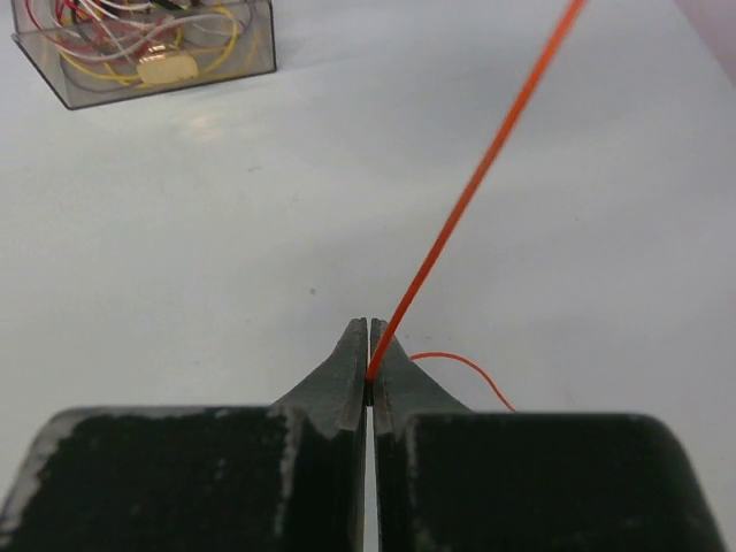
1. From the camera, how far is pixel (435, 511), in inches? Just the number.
1.2
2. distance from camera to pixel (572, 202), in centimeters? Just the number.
36.2
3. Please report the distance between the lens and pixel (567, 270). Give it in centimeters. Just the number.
34.1
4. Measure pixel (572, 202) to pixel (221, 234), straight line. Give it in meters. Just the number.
0.273
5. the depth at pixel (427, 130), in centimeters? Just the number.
36.6
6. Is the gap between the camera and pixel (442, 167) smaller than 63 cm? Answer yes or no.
Yes
